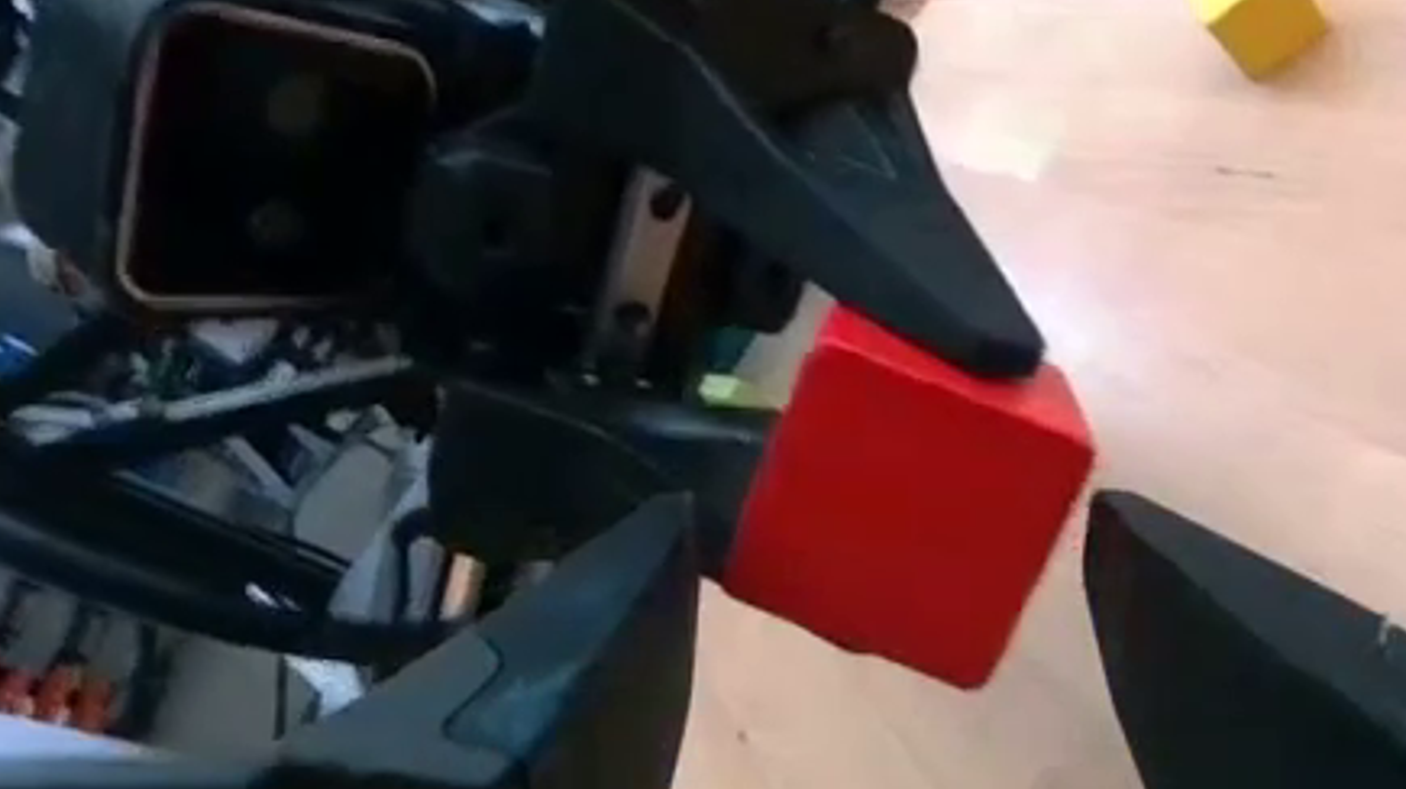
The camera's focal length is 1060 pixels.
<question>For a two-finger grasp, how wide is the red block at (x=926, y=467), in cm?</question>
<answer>Best guess: 2.9 cm.</answer>
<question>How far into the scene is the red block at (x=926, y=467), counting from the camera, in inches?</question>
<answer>That's 4.1 in.</answer>
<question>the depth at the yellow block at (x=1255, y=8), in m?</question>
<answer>I'd say 0.331 m.</answer>
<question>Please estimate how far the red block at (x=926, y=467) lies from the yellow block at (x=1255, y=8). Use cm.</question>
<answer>They're about 29.0 cm apart.</answer>
